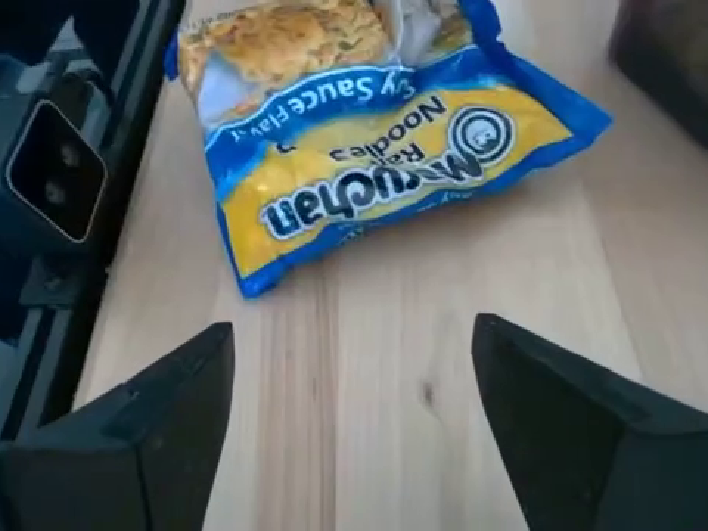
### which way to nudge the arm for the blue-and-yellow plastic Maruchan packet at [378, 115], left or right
Right

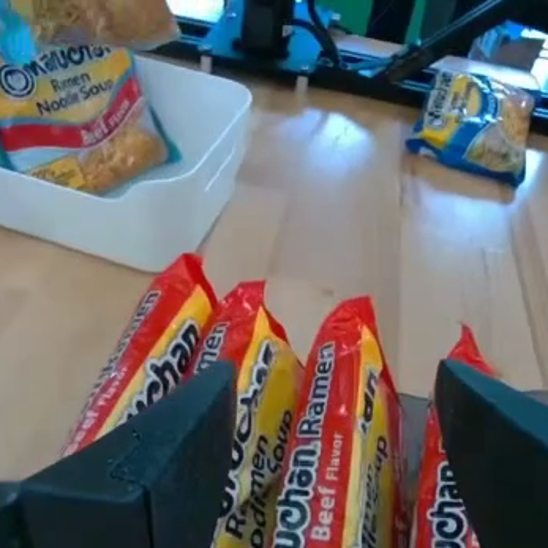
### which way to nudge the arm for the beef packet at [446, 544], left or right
Right

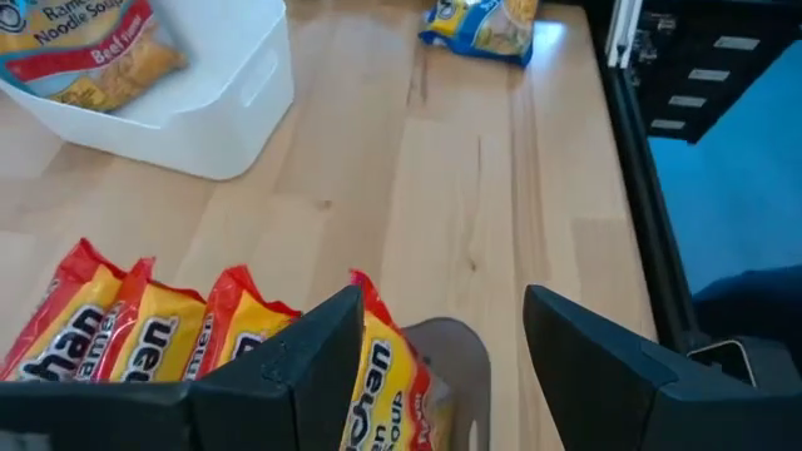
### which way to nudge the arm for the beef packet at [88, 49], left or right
Left

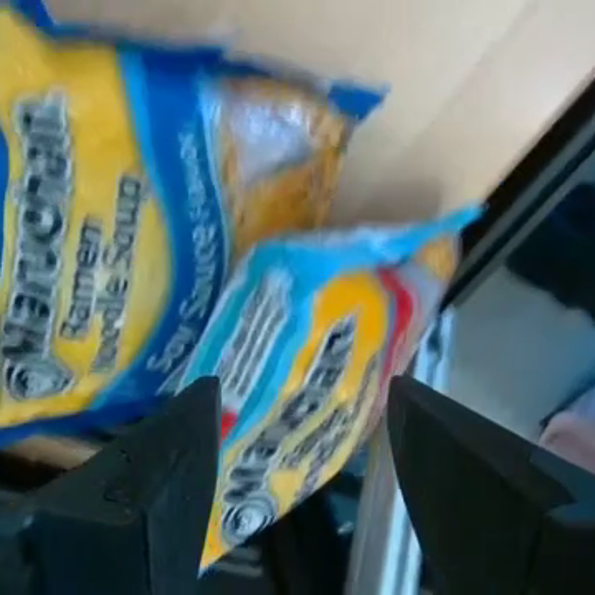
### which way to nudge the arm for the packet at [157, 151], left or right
Left

